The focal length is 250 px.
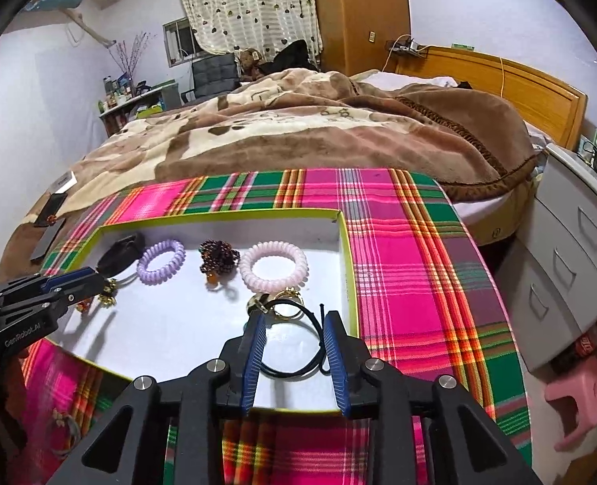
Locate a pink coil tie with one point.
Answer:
(273, 267)

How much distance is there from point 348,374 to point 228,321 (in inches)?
4.46

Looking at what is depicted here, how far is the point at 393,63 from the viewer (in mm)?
1387

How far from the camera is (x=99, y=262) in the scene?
200 mm

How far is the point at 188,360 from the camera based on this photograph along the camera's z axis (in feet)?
0.461

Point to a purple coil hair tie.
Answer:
(161, 262)

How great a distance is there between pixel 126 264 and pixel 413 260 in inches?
10.41

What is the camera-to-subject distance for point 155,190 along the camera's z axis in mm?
335

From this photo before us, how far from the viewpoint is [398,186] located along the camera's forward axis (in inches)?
11.16

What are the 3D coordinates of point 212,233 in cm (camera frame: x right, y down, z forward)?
(-8.0, -0.9, 21.9)

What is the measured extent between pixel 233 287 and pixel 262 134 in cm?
53.7

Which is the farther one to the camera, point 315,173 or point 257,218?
point 315,173

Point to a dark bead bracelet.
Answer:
[219,257]

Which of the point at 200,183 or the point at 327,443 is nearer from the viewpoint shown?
the point at 327,443

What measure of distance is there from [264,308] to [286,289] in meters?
0.026

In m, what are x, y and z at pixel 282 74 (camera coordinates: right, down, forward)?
(-0.082, -0.926, 1.119)

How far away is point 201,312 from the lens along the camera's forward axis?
6.68 inches

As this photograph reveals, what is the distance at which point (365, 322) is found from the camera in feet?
0.516

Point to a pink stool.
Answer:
[591,394]

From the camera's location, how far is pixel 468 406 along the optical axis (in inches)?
1.90

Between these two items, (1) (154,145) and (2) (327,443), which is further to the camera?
(1) (154,145)

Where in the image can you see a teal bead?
[250,308]
